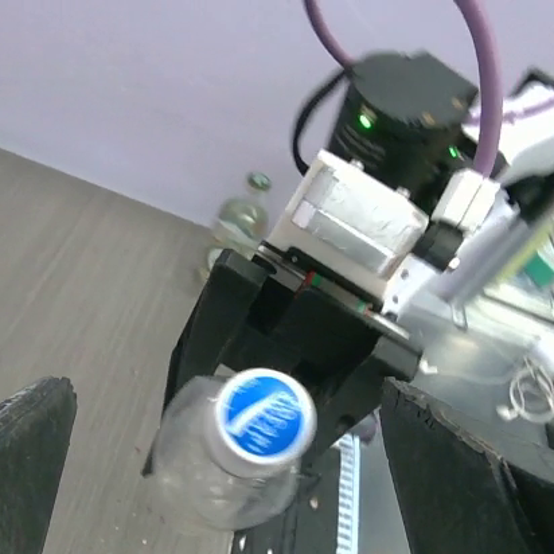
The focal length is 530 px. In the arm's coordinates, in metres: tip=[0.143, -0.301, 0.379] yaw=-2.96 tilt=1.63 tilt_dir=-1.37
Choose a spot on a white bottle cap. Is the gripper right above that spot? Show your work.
White bottle cap: pixel (265, 416)
Spot straight below the gripper: (217, 407)
Offset right in the image ≈ 0.014 m
Offset up in the image ≈ -0.003 m
Image right, in the arm's axes = (cos(yaw), sin(yaw)) = (cos(-2.96), sin(-2.96)) = (-0.984, -0.181)
Image up, in the arm's axes = (-sin(yaw), cos(yaw)) = (0.181, -0.984)
Move = offset right × image right + offset up × image up = 0.014 × (-0.984, -0.181) + (-0.003) × (0.181, -0.984) = (-0.014, 0.000) m
New position = tip + move = (0.143, -0.301) + (-0.014, 0.000) = (0.129, -0.301) m
Distance to move = √((-0.014)² + 0.000²) = 0.014 m
Lined up (within 0.02 m)? 0.014 < 0.02, so yes
